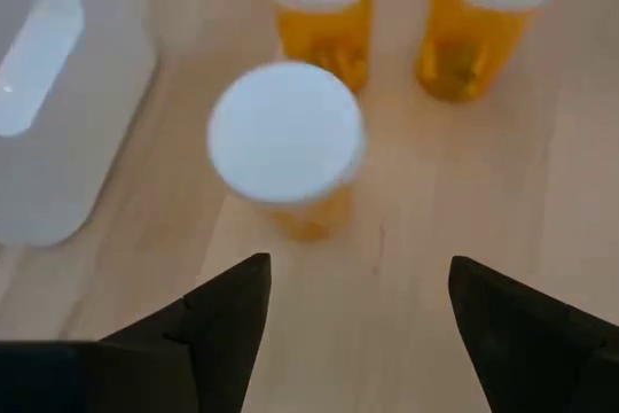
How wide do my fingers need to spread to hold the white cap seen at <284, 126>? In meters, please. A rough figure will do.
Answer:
About 0.05 m.
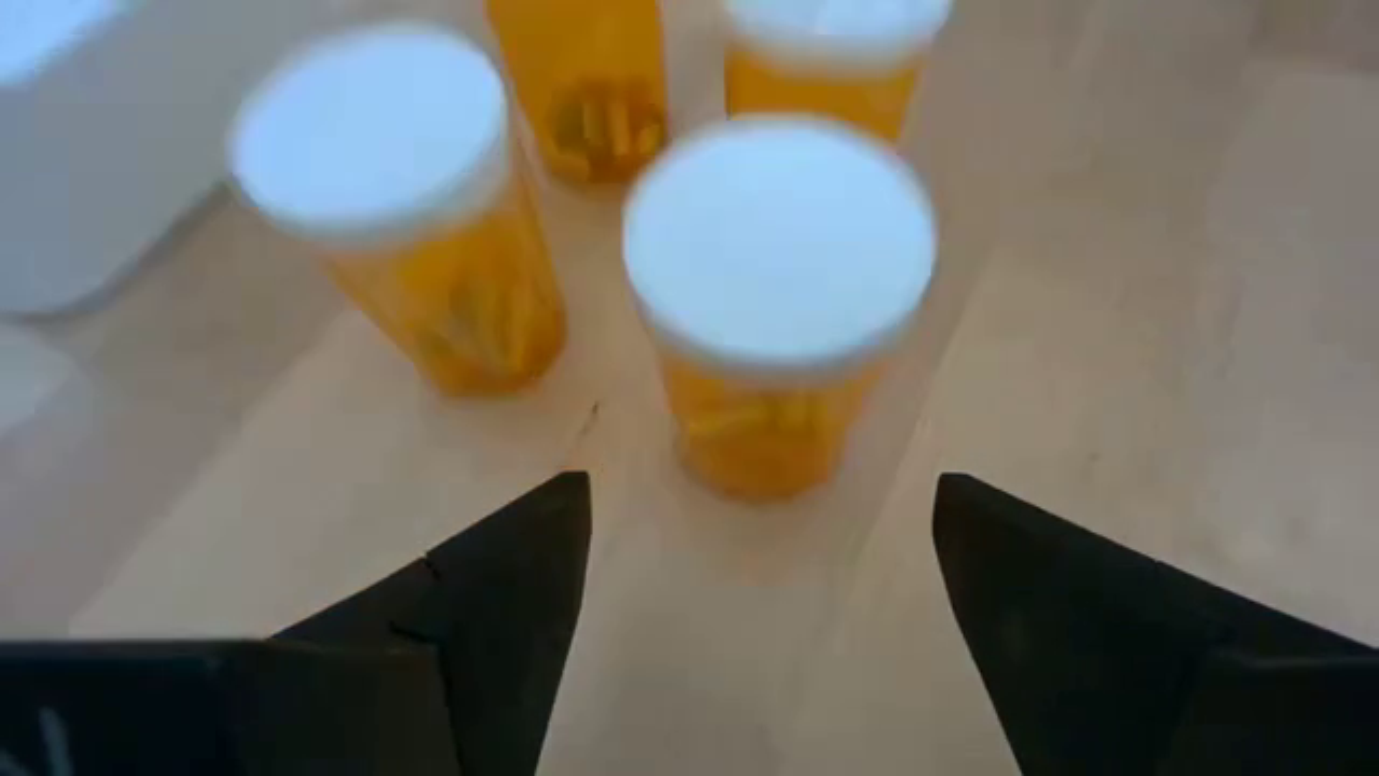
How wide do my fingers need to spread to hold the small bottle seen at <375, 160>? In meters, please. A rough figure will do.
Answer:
About 0.04 m.
